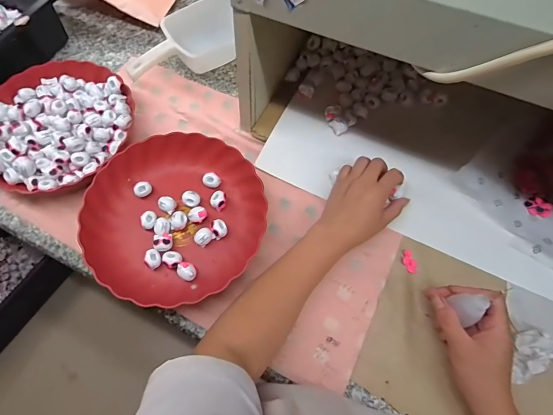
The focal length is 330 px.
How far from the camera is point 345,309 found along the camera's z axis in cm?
44.0

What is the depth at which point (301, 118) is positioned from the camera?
21.22 inches

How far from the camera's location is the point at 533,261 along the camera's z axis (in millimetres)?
474

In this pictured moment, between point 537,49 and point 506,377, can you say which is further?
point 506,377

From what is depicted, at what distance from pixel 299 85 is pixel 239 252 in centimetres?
29.4

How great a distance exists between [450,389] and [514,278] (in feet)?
0.597

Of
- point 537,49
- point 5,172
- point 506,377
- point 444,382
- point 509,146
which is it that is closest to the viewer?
point 537,49

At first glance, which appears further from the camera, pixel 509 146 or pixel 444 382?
pixel 509 146

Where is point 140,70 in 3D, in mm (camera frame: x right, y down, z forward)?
(-230, -230, 539)

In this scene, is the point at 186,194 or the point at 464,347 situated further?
the point at 186,194

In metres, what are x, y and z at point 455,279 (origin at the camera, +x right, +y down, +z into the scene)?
(0.231, 0.094, 0.461)

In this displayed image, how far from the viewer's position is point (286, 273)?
1.368 feet

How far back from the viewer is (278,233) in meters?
0.484

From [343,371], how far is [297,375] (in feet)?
0.185

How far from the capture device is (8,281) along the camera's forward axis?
105.0 centimetres

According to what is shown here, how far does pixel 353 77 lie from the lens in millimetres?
555

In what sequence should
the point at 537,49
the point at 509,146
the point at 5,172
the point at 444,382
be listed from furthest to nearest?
the point at 509,146 > the point at 5,172 > the point at 444,382 > the point at 537,49

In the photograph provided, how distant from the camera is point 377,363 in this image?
417mm

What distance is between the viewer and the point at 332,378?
0.409m

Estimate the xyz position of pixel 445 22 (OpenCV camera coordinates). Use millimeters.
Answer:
(135, -150, 284)

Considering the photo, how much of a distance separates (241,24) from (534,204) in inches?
17.63

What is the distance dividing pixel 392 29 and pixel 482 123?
31.1 cm

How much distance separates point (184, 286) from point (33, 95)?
0.402m
